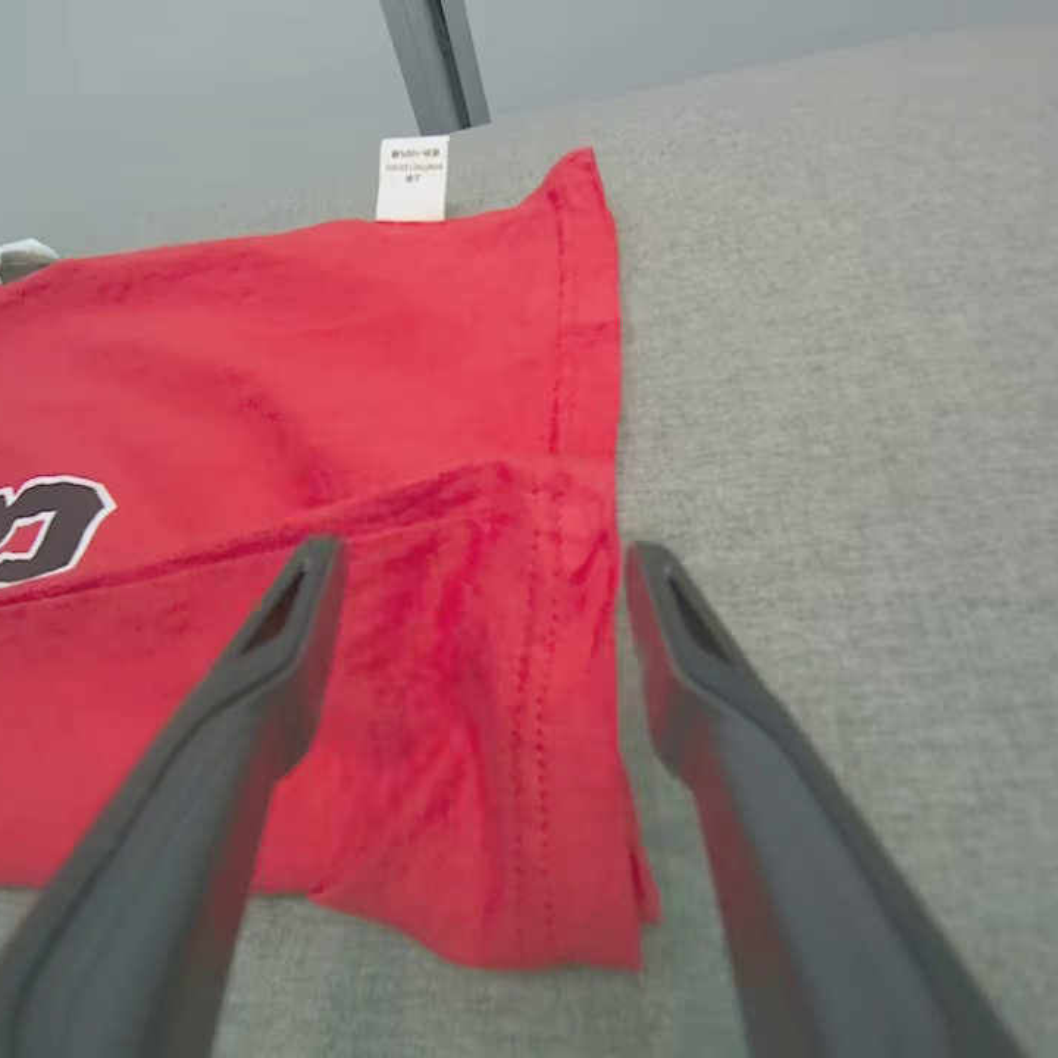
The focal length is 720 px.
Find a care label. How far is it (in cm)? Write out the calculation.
Pixel: (401, 185)
Opposite edges: (410, 220), (414, 136)
Size in pixels = √((414 - 410)² + (220 - 136)²) = 84 px
Real size ≈ 3.1 cm
Distance = focal length · real size / size in pixels = 720 · 3.1 / 84 = 26.6 cm
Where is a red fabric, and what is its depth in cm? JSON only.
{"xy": [343, 376], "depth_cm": 20.7}
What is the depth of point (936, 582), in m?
0.136
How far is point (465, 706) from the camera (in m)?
0.135
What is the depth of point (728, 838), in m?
0.071
